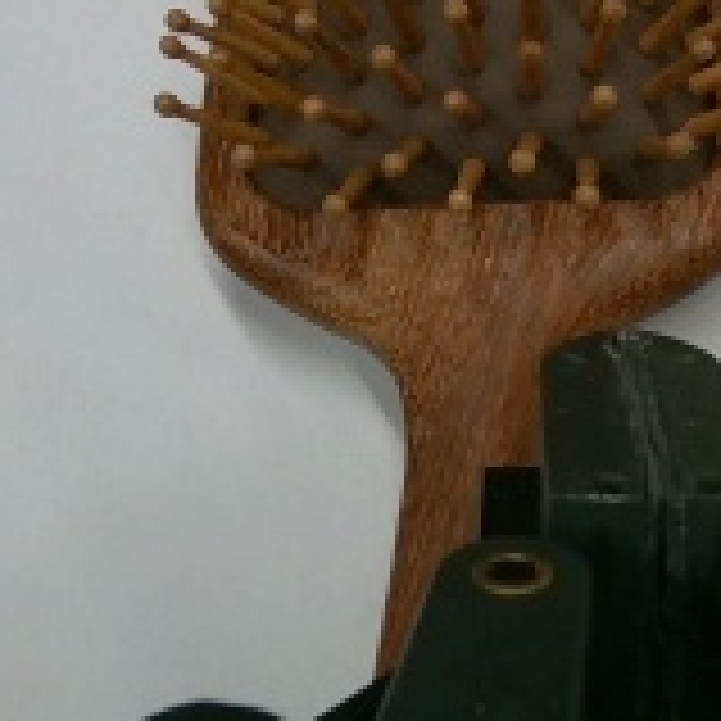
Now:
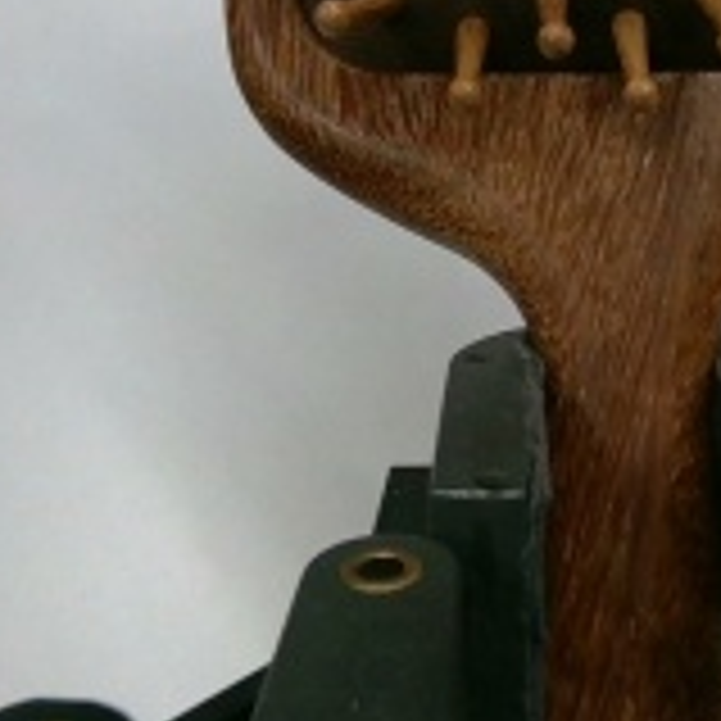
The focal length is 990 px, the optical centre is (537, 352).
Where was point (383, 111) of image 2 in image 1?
moved
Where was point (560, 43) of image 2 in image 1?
moved
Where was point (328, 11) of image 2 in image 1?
moved
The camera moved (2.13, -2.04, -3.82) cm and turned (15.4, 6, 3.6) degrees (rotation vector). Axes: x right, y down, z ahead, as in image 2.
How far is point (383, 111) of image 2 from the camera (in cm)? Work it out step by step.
Match in image 1: it moved, so can't triangulate
Depth by eye ≈ 8.5 cm
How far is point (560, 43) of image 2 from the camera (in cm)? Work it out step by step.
Match in image 1: it moved, so can't triangulate
Depth by eye ≈ 7.8 cm
